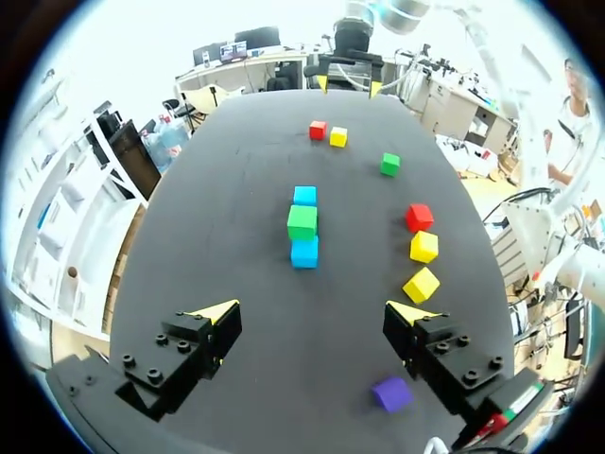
The width of the blue cube @ (305, 250) is 3cm.
